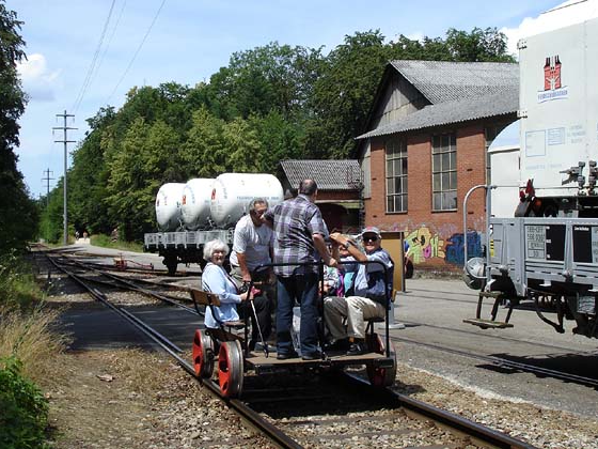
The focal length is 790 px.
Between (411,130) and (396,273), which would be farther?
(411,130)

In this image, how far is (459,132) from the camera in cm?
3063

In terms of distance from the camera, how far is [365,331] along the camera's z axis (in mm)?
8265

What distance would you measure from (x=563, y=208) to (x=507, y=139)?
6.67ft

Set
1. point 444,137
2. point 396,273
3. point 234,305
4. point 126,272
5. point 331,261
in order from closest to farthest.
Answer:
point 331,261
point 234,305
point 396,273
point 444,137
point 126,272

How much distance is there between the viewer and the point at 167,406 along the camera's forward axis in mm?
8033

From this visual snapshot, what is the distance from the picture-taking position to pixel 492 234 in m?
9.92

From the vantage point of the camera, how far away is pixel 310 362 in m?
7.41

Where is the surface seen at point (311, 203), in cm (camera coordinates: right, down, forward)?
(12, -20, 754)

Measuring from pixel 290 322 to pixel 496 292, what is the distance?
3.41m

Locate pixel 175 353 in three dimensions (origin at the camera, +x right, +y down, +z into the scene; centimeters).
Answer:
(-177, 185, 1131)

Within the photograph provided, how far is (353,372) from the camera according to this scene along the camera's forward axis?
942cm

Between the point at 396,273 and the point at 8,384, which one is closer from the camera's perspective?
the point at 8,384

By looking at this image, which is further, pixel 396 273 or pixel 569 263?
pixel 396 273

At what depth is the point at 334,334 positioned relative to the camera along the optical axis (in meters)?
7.86

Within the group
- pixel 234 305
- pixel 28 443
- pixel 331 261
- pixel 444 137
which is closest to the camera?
pixel 28 443

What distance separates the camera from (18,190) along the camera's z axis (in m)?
37.7

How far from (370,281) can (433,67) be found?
125ft

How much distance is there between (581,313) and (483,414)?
2253mm

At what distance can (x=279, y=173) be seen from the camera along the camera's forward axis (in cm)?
5085

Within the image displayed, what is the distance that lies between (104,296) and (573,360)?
15001mm

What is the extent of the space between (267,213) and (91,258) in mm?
51000

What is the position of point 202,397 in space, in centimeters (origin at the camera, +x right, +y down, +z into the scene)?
(-103, 183, 837)
